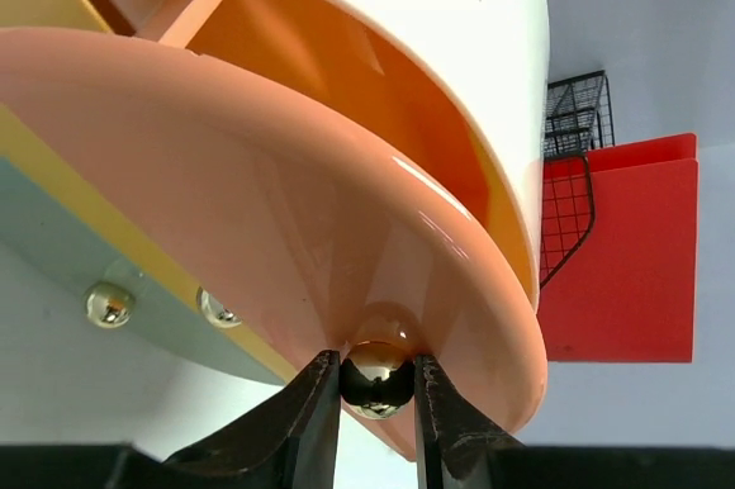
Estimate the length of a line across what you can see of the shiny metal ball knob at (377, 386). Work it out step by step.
Physical size ≈ 2.1 cm
Edges: (377, 342), (377, 418)
Size in pixels = 418 - 342 = 76 px
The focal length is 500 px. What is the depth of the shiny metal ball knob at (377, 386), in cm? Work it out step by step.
Depth = focal length × physical size / size in pixels = 500 × 2.1 / 76 = 13.8 cm
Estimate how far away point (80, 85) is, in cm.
8.8
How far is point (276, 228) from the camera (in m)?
0.11
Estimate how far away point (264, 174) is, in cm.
9.7
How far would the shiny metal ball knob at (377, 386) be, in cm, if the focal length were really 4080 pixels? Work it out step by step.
Depth = focal length × physical size / size in pixels = 4080 × 2.1 / 76 = 112.7 cm
